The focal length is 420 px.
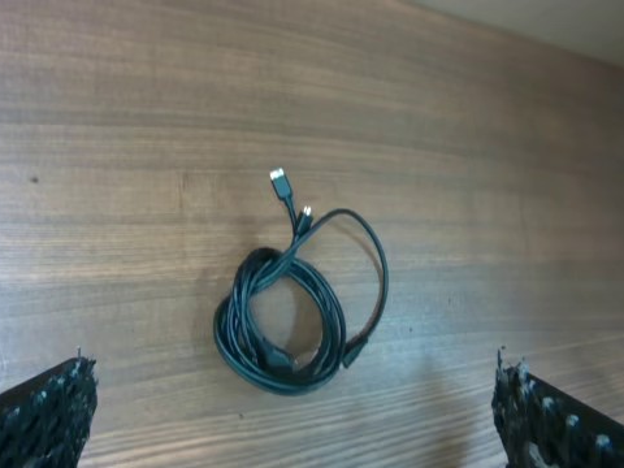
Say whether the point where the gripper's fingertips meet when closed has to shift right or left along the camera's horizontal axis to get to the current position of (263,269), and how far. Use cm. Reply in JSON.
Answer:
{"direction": "left", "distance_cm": 4.1}

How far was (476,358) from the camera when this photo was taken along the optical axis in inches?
19.96

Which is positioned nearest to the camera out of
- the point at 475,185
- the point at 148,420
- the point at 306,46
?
the point at 148,420

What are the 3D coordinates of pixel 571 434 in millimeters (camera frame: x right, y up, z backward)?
(43, -33, -71)

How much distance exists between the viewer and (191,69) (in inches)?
16.82

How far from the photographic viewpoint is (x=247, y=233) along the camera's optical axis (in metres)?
0.413

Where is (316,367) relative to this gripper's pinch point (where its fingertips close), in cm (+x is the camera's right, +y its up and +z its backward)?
(0.7, -8.5, -28.2)

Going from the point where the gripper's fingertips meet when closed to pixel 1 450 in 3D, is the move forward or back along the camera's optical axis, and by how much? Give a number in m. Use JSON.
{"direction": "back", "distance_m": 0.030}

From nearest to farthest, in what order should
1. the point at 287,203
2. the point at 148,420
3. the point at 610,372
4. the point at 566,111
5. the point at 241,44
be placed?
the point at 148,420 < the point at 287,203 < the point at 241,44 < the point at 610,372 < the point at 566,111

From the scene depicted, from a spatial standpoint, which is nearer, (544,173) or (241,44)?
(241,44)

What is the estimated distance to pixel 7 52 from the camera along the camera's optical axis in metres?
0.353

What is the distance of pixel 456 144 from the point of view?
580 millimetres

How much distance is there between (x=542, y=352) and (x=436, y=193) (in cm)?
25.7

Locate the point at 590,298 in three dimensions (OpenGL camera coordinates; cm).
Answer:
(41.7, -9.6, -63.6)

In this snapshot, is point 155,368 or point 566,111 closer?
point 155,368

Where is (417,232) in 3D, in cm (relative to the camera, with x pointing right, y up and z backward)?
(12.7, 0.2, -51.2)

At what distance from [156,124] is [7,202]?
5.60 inches

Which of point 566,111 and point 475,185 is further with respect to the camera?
point 566,111

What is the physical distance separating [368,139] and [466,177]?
0.515ft

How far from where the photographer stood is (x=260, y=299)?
40.4 centimetres

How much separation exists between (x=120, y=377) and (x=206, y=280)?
0.106 m

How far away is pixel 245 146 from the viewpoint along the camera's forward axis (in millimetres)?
434

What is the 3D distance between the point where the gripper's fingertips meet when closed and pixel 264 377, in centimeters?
27.6

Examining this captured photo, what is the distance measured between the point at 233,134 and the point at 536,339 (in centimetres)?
46.7

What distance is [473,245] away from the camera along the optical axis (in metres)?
0.549

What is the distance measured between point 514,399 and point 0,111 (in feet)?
1.362

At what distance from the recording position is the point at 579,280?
2.076 ft
